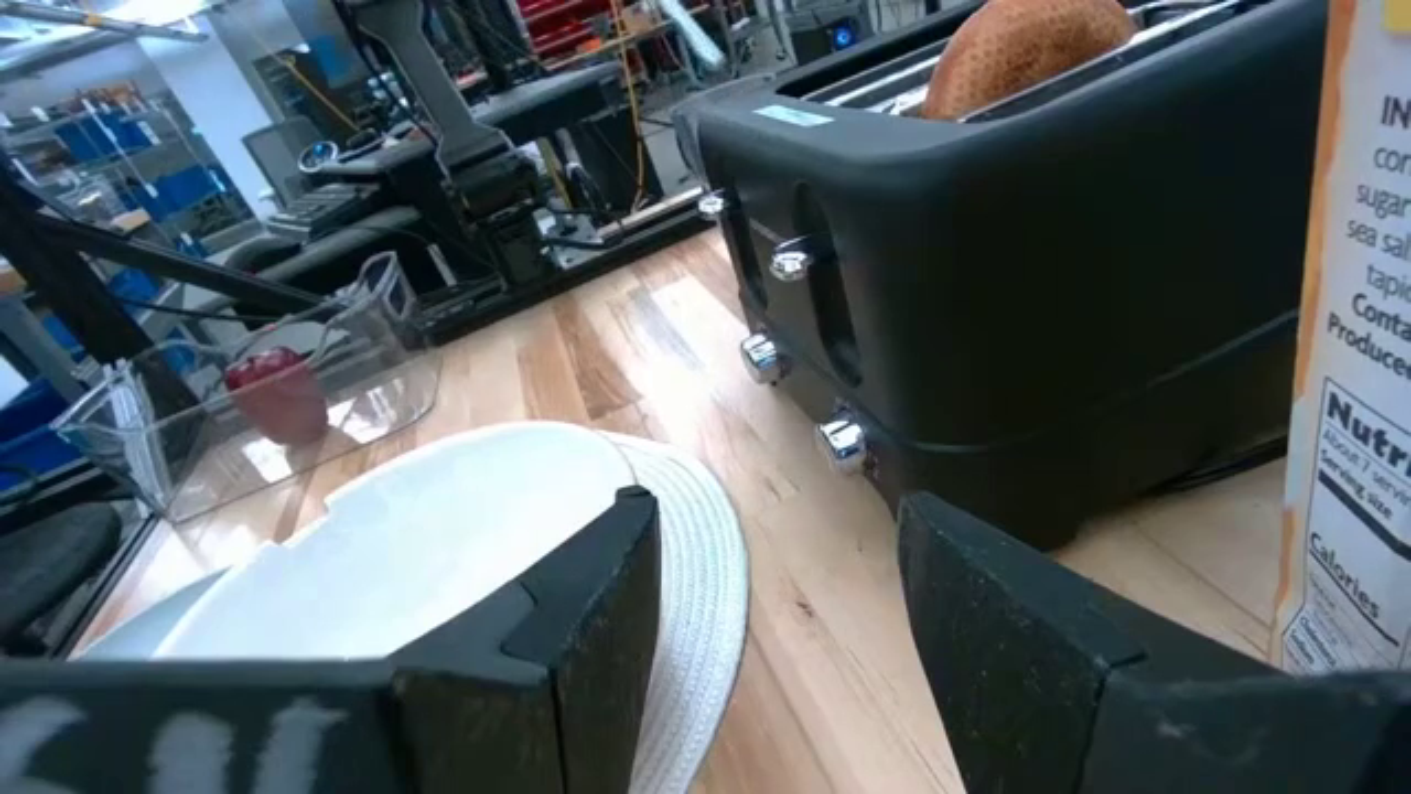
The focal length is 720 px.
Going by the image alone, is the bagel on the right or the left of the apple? Right.
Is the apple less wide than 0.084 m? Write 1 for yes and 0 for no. 1
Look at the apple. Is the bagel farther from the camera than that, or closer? Closer.
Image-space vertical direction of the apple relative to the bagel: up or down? Down.
